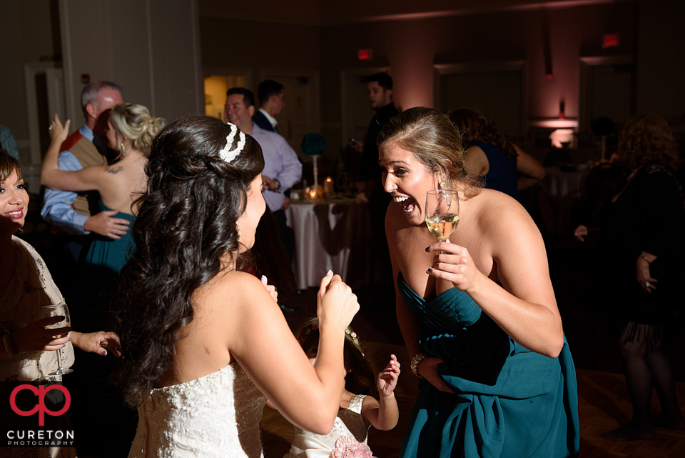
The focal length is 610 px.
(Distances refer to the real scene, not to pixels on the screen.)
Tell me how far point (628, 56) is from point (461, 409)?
11.8 meters

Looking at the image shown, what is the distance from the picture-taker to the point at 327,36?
13820 millimetres

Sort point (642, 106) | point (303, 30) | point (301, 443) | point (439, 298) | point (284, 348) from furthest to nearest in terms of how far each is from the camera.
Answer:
point (303, 30), point (642, 106), point (301, 443), point (439, 298), point (284, 348)

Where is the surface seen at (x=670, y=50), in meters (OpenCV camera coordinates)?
(5.83, -3.17, 10.84)

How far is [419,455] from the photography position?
1702 mm

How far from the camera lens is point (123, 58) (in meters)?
6.43

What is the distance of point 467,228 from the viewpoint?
5.30 ft

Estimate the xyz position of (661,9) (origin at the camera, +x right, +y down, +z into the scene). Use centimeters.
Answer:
(566, -390, 1084)

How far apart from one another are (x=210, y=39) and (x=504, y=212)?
11050 mm

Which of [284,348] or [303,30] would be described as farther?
[303,30]

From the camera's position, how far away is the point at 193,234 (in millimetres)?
1236

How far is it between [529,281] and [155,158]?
89cm

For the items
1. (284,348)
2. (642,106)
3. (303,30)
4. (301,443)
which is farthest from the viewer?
(303,30)

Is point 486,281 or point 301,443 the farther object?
point 301,443

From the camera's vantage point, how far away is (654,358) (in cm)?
293

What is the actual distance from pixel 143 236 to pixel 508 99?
12411 mm

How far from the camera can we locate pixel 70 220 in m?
3.21

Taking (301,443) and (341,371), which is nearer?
(341,371)

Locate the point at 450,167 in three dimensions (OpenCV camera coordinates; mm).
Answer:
(293, -167, 1654)

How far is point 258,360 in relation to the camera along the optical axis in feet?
3.85

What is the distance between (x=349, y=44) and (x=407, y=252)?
496 inches

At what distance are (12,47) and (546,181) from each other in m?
7.97

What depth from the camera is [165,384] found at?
1316mm
